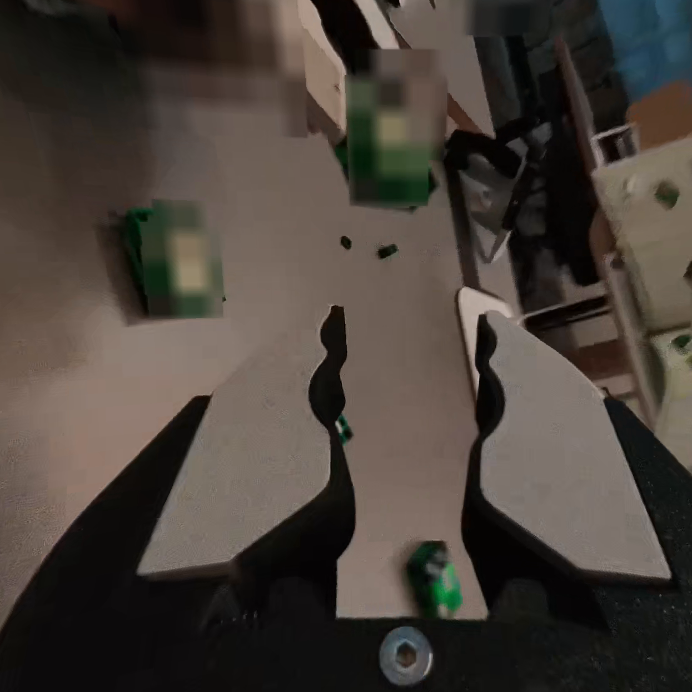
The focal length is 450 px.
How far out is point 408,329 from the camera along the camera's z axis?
40.6 centimetres

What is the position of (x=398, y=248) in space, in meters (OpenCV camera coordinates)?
(0.056, -0.094, 0.427)

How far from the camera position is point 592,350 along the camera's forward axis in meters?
2.305

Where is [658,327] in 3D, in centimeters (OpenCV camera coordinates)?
(30.7, -1.9, 39.2)

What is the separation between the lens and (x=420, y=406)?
15.25 inches

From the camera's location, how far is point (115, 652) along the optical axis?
0.058m

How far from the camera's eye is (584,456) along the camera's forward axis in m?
0.073

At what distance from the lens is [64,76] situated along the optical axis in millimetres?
234

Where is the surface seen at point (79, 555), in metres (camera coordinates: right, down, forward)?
(-0.036, 0.029, 0.069)

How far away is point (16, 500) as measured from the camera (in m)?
0.181

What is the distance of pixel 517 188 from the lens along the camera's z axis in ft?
1.762

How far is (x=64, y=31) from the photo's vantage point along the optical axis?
23.9 centimetres
